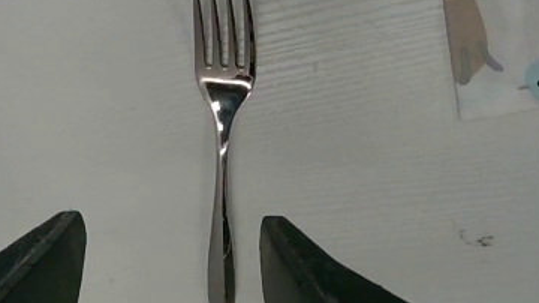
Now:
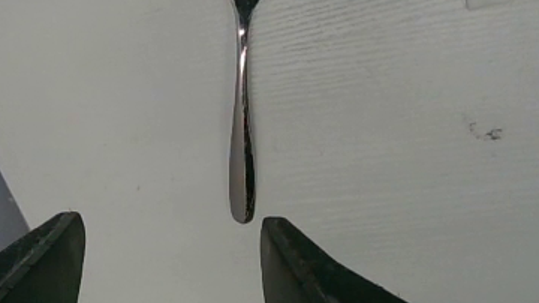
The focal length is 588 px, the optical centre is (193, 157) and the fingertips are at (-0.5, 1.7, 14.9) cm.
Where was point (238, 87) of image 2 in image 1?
[217, 191]
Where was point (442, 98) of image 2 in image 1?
[431, 205]
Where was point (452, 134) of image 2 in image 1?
[442, 239]
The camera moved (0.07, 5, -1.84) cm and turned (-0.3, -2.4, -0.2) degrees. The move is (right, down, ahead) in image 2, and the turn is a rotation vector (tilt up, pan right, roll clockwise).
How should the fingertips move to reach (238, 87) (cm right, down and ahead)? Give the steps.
Match in image 1: (217, 191)
Lens distortion: small
Without the rotation = (217, 191) rotated by (0.3, 2.4, 0.2) degrees = (242, 188)
Parallax in y = 188 - 87 = 101 px
Pixels from centre = 188 - 157 = 31 px
Depth = (focal length × move down - pixels from centre × move ahead) / parallax = (588 × 5 - 31 × (-1.84)) / 101 = (2940 - (-57.04)) / 101 = 2997.04 / 101 = 29.7 cm
Right of the camera = (x - centre x) × depth / focal length = (238 - 193) × 29.7 / 588 = 2.3 cm
Down from the camera = (y - centre y) × depth / focal length = (87 - 157) × 29.7 / 588 = -3.5 cm
From the fingertips = (right, down, depth) - fingertips = (2.3, -3.5, 29.7) - (-0.5, 1.7, 14.9) = (2.8, -5.2, 14.8) cm
Would the fingertips close on that exact spot? no
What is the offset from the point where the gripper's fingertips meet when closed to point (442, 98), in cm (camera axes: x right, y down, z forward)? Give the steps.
Match in image 1: (431, 205)
Lens distortion: small
Without the rotation = (431, 205) rotated by (0.3, 2.4, 0.2) degrees = (460, 204)
Parallax in y = 204 - 98 = 106 px
Pixels from centre = 204 - 157 = 47 px
Depth = (focal length × move down - pixels from centre × move ahead) / parallax = (588 × 5 - 47 × (-1.84)) / 106 = (2940 - (-86.48)) / 106 = 3026.48 / 106 = 28.6 cm
Right of the camera = (x - centre x) × depth / focal length = (442 - 193) × 28.6 / 588 = 12.1 cm
Down from the camera = (y - centre y) × depth / focal length = (98 - 157) × 28.6 / 588 = -2.9 cm
From the fingertips = (right, down, depth) - fingertips = (12.1, -2.9, 28.6) - (-0.5, 1.7, 14.9) = (12.6, -4.6, 13.7) cm
Would the fingertips close on that exact spot? no
